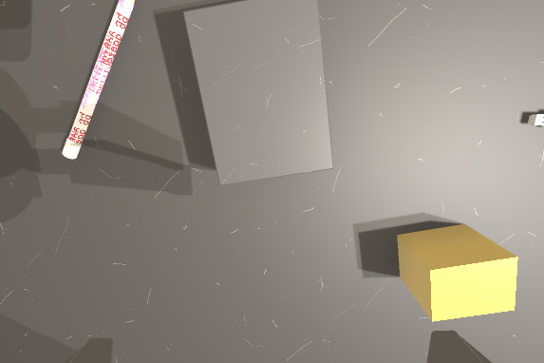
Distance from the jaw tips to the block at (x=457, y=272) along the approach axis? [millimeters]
116 mm
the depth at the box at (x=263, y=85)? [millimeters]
199 mm
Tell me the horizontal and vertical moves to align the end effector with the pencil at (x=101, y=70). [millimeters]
124 mm left; 105 mm up
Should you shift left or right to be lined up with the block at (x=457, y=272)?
right
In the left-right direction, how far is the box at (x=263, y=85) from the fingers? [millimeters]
4 mm left
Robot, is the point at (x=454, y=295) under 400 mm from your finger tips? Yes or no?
yes
